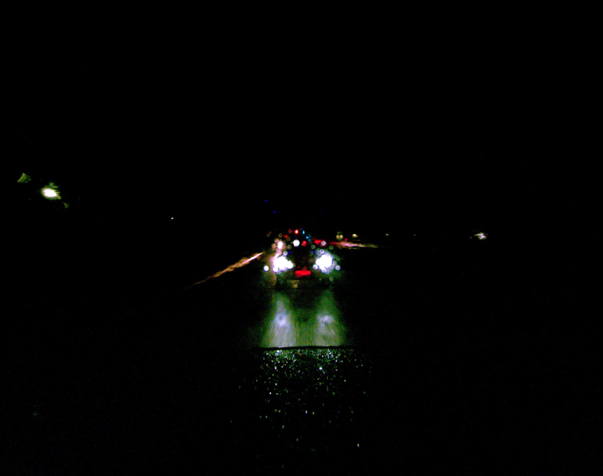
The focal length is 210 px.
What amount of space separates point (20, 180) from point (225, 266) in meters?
34.7

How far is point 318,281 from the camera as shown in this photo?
828 centimetres

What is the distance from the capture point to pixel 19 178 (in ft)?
86.1

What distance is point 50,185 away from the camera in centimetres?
4299

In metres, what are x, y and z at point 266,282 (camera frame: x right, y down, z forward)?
(-1.43, 1.67, 8.33)

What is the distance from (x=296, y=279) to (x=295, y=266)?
0.44 m

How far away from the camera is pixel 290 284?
675 cm

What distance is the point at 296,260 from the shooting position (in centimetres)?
708

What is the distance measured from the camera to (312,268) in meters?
7.46

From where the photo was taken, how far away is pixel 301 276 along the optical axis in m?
6.73

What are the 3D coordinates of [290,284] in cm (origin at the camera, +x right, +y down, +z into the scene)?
(-41, 147, 699)

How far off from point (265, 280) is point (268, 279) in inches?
6.6

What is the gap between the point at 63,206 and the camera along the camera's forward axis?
140 feet

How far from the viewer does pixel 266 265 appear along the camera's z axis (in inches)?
555

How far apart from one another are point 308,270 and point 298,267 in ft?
1.32

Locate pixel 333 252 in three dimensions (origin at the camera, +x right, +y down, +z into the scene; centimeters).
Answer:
(355, 134, 2448)
